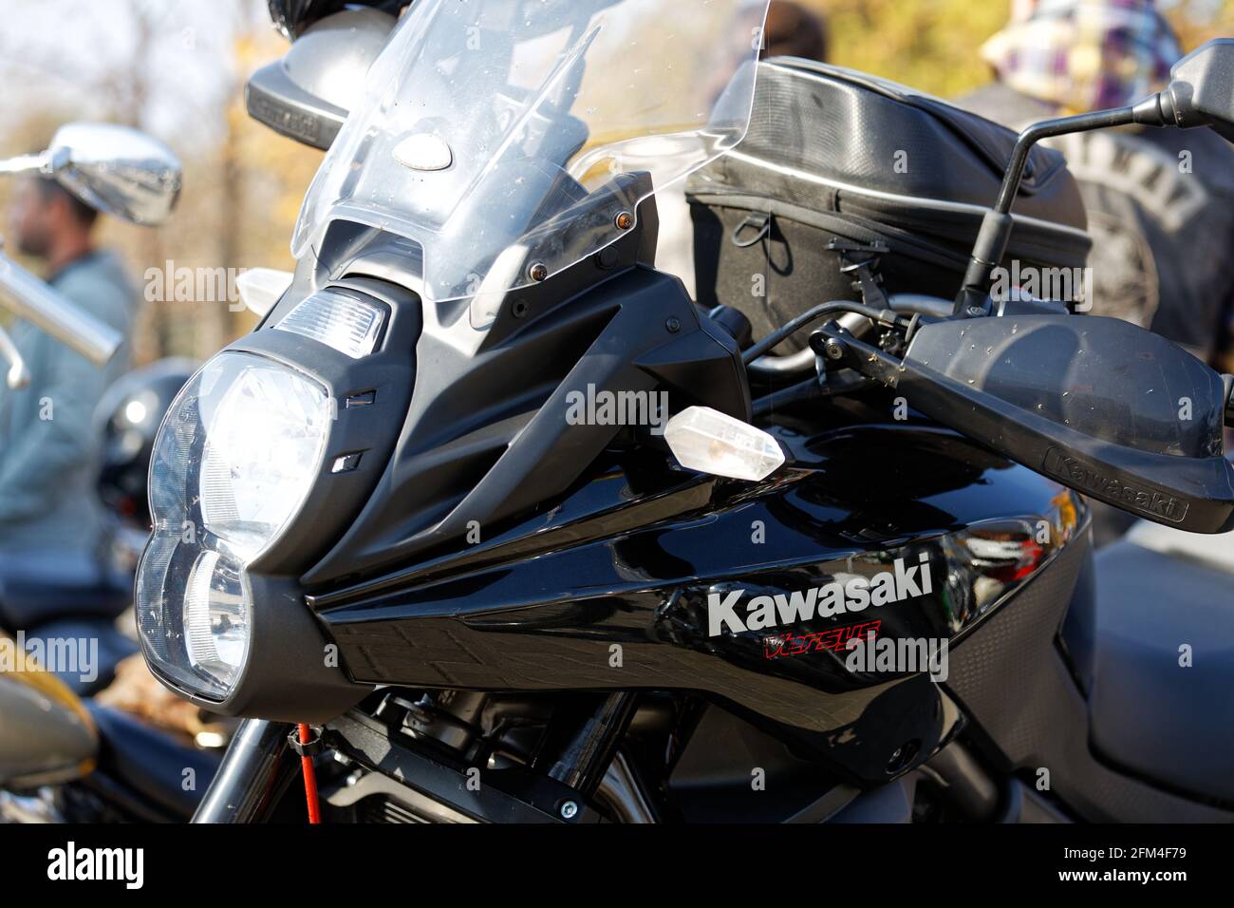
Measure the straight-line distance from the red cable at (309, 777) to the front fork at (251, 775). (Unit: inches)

3.1 inches

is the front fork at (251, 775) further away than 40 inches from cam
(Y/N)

Y

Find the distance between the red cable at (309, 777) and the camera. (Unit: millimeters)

2080 millimeters

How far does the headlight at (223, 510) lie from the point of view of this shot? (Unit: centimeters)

192.9 centimeters

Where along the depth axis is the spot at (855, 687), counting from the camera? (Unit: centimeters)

215.5 centimeters

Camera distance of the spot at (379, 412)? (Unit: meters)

1.915 meters

